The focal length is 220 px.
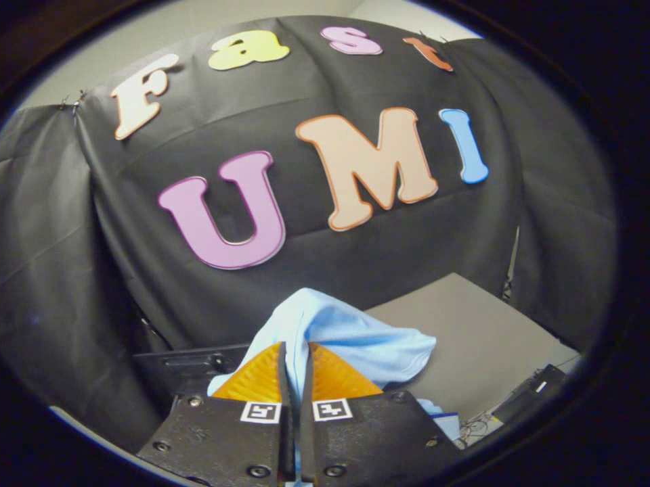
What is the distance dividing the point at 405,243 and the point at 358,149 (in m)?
0.241

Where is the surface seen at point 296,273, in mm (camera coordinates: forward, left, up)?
(439, 56, -69)

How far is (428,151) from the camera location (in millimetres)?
413

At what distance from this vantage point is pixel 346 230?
0.426m

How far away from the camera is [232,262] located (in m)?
0.409

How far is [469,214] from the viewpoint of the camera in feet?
1.543

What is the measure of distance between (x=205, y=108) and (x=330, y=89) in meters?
0.255

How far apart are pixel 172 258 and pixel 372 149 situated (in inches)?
18.99

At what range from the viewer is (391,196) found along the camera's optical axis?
0.421 m

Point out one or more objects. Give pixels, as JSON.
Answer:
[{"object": "grey tabletop", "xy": [469, 338]}, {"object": "light blue garment", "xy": [360, 338]}, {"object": "black cloth wall", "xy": [63, 270]}]

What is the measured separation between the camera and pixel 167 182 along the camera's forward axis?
0.351 meters

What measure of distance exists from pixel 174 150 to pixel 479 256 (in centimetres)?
78.7

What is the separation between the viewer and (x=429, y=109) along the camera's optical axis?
1.260 ft

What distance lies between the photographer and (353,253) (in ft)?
1.465

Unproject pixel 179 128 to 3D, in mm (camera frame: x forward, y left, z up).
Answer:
(320, 284, 278)
